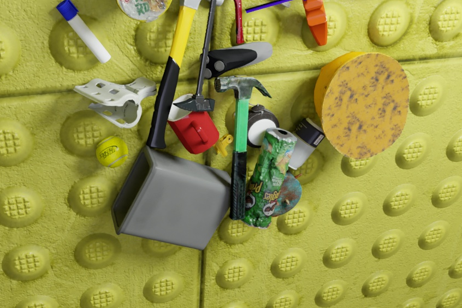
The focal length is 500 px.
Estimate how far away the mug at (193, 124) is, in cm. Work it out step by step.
Edges: (176, 99), (208, 149)
True size across the view: about 12.3 cm
Size in pixels = sqrt((208 - 176)^2 + (149 - 99)^2) = 59 px
Depth = focal length * true size / size in pixels = 500 * 12.3 / 59 = 104.2 cm
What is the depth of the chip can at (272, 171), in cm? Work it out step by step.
Edges: (283, 129), (252, 226)
True size across the view: about 22.6 cm
Size in pixels = sqrt((283 - 252)^2 + (226 - 129)^2) = 102 px
Depth = focal length * true size / size in pixels = 500 * 22.6 / 102 = 110.8 cm
